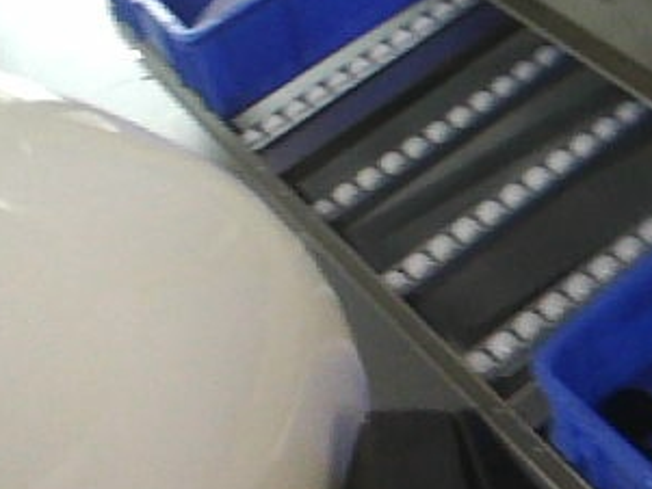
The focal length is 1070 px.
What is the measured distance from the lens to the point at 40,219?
0.092 meters

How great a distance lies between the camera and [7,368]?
0.079 metres

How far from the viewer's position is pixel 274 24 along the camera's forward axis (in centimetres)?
109.2

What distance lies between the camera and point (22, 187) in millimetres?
94

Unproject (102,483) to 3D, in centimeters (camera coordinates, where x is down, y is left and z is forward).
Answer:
(1.8, 1.6, 8.0)

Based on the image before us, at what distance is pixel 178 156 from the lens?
0.381 feet

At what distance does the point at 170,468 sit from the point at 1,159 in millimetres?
32

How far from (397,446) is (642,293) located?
88.3cm

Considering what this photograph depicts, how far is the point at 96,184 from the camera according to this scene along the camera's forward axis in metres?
0.100

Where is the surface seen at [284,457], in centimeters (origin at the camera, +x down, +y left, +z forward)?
(1.9, 0.4, 9.8)

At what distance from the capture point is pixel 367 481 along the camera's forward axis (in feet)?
0.327

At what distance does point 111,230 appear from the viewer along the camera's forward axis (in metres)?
0.097

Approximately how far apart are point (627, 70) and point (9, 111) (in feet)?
1.717

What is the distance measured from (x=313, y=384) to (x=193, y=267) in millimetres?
17

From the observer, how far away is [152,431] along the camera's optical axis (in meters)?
0.085

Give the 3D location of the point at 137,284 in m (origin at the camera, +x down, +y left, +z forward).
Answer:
(0.004, 0.017, 0.094)

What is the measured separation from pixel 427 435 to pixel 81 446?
4.1 centimetres
